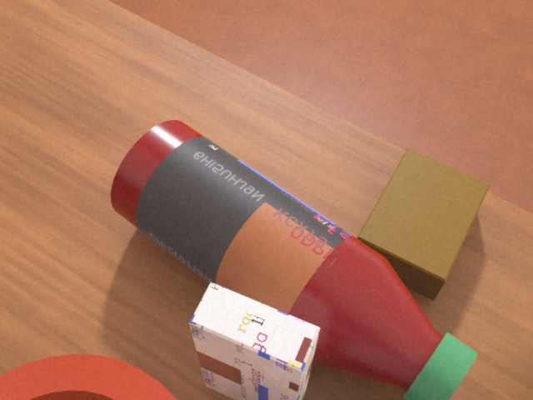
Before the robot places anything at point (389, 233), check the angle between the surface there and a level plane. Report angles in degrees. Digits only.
0

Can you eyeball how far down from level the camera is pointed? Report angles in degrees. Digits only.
59

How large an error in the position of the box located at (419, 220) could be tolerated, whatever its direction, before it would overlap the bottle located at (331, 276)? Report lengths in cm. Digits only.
0.5

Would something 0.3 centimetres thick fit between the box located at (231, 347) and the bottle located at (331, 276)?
yes

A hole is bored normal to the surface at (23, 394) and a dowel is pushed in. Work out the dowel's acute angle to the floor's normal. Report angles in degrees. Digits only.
0

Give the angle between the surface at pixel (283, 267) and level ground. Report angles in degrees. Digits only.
26

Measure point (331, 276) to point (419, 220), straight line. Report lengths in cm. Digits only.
6.5

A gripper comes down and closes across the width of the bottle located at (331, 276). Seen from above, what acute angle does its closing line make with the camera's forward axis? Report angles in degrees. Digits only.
39

